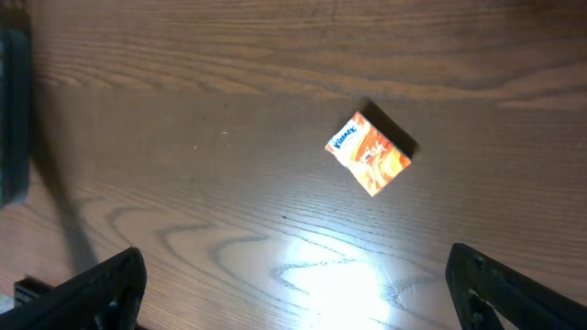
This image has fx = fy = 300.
(1) What's the span of the small orange tissue pack at column 361, row 148 along its longest direction (m)? Number only.
Solution: 0.069
(2) Set the gripper width for the small orange tissue pack at column 361, row 148: how wide is it (m)? Number only.
Solution: 0.047
(3) Compute the depth of the small orange tissue pack at column 361, row 148 in camera coordinates. Answer in m. Number only.
Solution: 0.295
